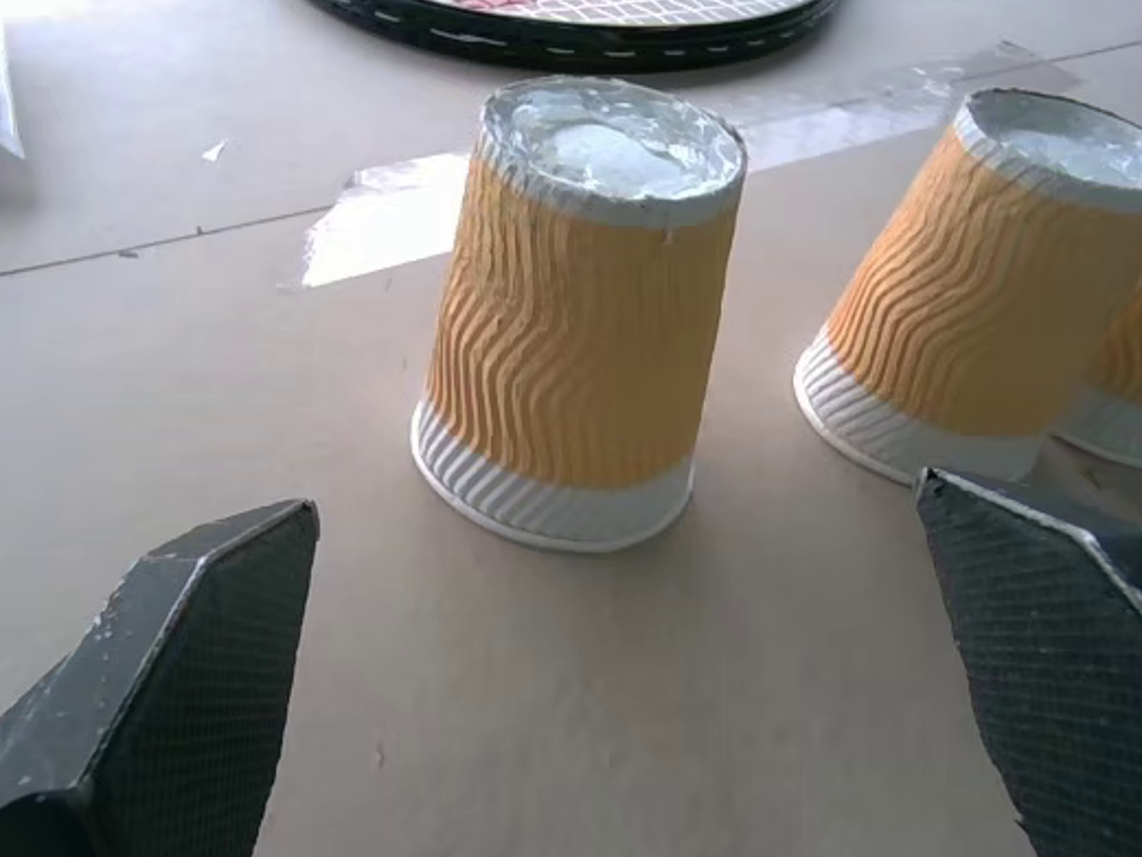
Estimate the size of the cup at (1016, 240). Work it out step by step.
Real size: about 9.8 cm
Edge pixels: (880, 473), (1093, 110)
Apparent size = sqrt((1093 - 880)^2 + (473 - 110)^2) = 421 px
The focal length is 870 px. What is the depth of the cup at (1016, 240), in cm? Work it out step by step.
Distance = focal length * real size / apparent size = 870 * 9.8 / 421 = 20.3 cm
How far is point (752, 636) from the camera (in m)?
0.180
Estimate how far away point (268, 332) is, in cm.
22.5
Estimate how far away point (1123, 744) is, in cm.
6.6
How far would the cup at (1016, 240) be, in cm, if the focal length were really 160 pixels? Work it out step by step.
Distance = focal length * real size / apparent size = 160 * 9.8 / 421 = 3.7 cm
